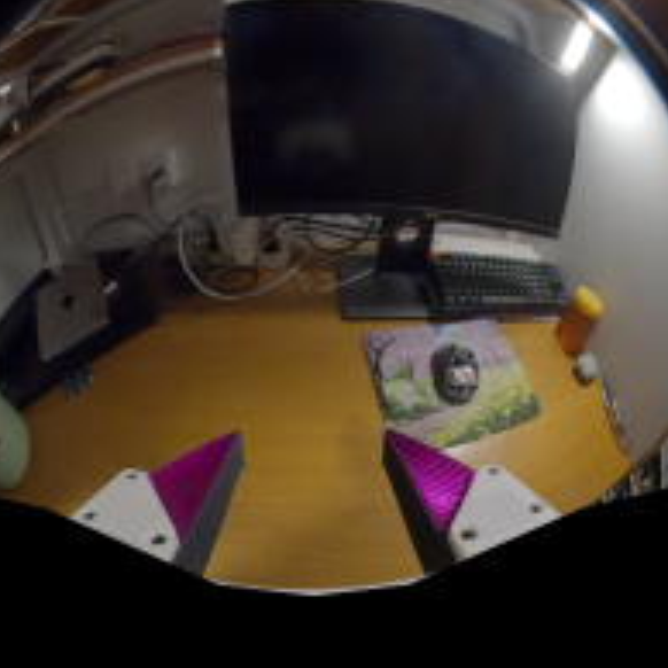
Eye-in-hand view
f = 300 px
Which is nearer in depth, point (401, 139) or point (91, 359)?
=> Point (401, 139)
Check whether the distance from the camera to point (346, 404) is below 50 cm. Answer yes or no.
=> Yes
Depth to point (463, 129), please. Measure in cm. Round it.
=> 31 cm
